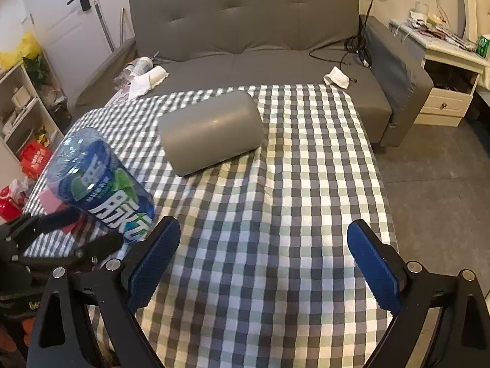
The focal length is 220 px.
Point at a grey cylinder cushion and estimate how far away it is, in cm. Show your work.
Pixel: (211, 132)
Endpoints: (163, 149), (260, 114)
Span in the image = sqrt((260 - 163)^2 + (149 - 114)^2) = 103 px
Physical span: about 10.1 cm
Distance from the camera = focal length * physical span / span in the image = 220 * 10.1 / 103 = 21.6 cm
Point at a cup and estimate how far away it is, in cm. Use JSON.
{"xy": [100, 189], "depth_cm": 13.7}
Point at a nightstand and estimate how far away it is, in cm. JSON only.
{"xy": [447, 89], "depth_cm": 81.1}
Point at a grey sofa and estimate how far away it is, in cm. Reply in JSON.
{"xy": [264, 24], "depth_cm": 87.7}
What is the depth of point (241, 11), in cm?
84.3
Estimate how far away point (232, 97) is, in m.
0.219
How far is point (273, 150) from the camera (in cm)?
25.4
